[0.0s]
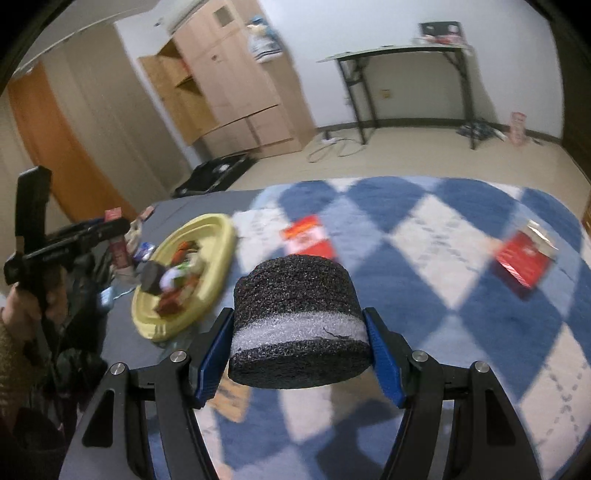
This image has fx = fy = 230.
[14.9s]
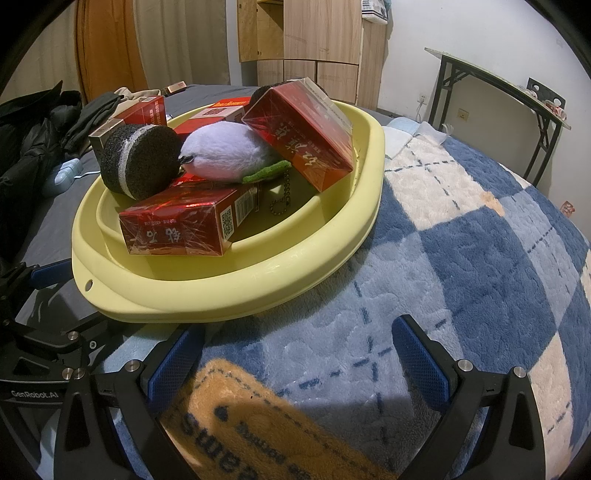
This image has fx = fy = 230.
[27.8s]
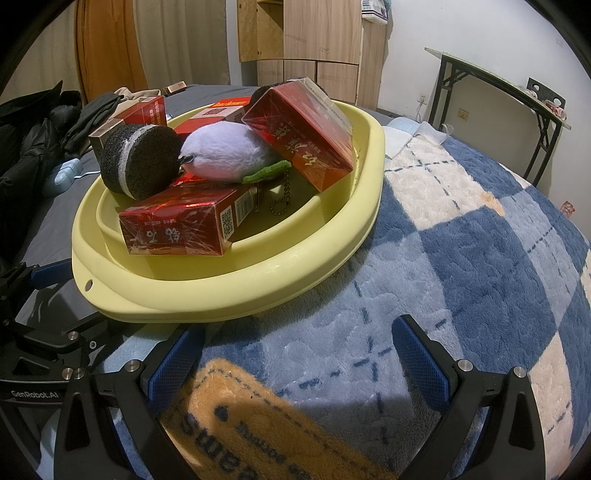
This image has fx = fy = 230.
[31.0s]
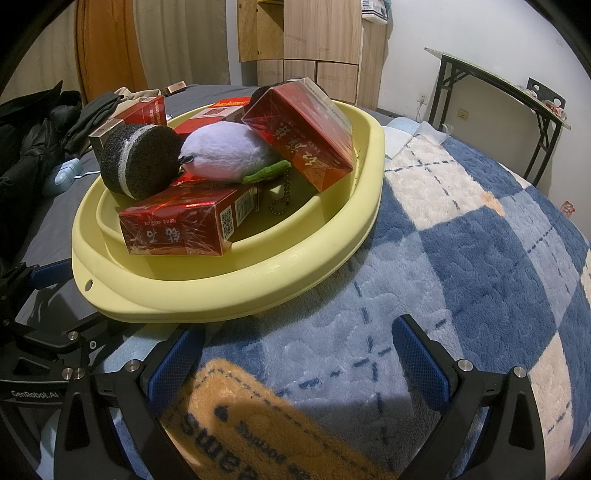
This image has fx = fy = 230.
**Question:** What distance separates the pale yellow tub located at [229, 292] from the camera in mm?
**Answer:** 75 millimeters

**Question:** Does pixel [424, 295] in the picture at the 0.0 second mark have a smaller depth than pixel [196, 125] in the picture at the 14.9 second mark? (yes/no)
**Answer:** no

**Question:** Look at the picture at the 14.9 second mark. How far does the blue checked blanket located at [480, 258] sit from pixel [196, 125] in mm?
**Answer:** 231 millimeters

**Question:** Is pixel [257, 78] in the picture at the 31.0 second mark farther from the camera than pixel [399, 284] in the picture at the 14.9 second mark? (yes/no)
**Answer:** yes

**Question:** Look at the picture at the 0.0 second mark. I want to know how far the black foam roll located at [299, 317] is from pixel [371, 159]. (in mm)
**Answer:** 1531 millimeters

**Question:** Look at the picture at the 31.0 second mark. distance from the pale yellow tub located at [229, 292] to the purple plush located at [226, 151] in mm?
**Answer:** 67 millimeters

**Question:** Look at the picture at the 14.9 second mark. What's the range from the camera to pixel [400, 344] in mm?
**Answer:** 79 millimeters

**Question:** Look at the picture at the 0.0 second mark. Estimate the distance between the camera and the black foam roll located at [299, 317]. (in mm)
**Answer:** 86 millimeters

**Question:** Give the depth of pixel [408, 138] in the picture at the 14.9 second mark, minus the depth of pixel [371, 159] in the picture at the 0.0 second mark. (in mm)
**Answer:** -1211 millimeters

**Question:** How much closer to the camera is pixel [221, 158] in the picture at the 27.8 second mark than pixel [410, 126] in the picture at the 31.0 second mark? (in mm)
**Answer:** 90 millimeters

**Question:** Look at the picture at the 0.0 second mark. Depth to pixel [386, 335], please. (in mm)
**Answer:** 88 millimeters

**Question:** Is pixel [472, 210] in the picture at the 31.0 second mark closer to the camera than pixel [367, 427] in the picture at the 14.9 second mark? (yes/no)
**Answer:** no

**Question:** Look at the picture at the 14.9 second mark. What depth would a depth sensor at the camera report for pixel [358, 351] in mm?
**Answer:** 80 millimeters

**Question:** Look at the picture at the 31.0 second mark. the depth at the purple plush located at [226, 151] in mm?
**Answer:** 99 millimeters

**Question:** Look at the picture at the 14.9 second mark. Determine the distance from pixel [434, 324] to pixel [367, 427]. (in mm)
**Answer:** 51 millimeters

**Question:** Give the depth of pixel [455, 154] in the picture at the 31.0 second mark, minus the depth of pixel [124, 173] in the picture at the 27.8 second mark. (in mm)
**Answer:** 31 millimeters

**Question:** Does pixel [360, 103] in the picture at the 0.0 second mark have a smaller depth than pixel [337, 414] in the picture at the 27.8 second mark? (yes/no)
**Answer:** no

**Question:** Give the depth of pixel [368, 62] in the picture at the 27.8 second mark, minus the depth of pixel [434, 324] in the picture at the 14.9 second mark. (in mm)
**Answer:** 1098 millimeters

